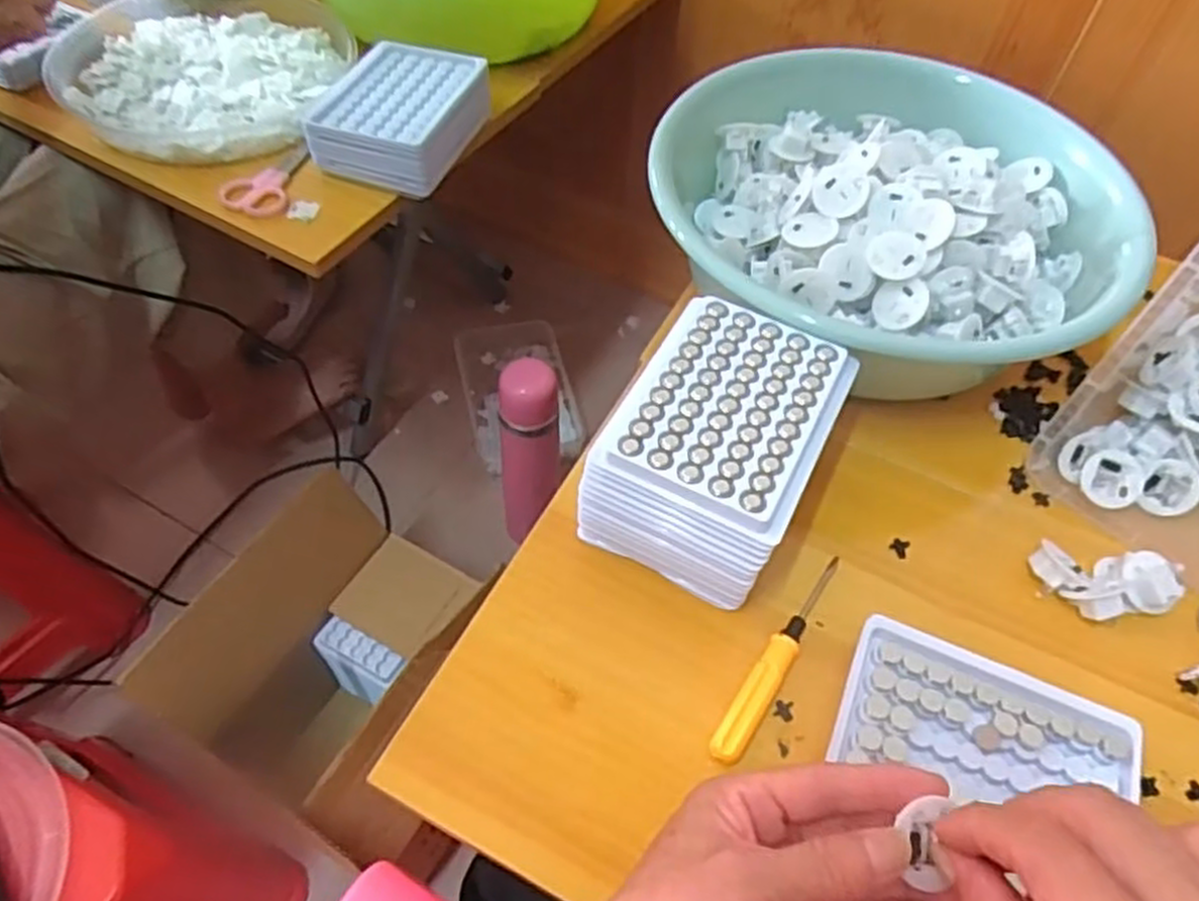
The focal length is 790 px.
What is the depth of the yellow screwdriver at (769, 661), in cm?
40.7
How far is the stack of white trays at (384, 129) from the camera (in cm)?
62.3
